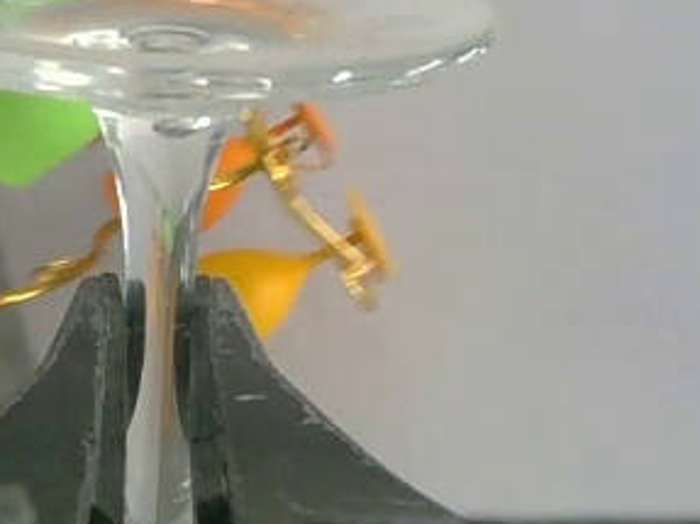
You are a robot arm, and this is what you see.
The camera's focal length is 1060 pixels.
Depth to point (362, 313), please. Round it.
~0.93 meters
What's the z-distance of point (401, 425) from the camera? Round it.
~0.91 meters
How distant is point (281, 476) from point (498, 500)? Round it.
~0.83 meters
